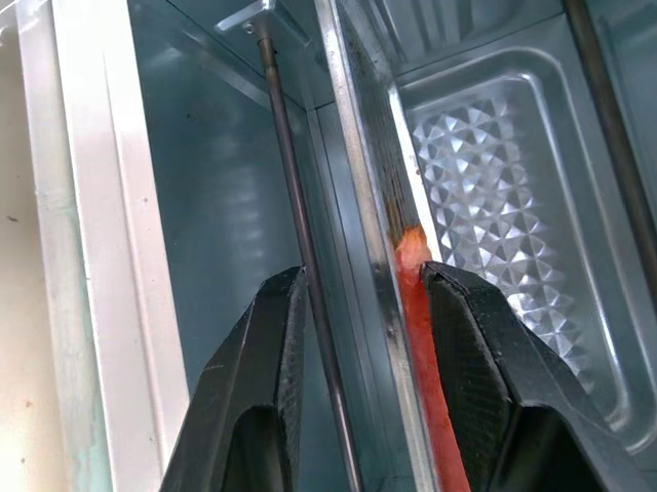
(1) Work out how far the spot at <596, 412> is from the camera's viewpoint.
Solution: 57 millimeters
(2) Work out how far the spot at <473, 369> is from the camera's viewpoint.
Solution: 68 millimeters
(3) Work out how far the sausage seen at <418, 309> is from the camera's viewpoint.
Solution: 106 millimeters
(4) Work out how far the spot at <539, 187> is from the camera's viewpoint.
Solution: 247 millimeters
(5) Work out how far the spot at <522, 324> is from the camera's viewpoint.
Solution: 69 millimeters
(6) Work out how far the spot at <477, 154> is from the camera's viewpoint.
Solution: 257 millimeters
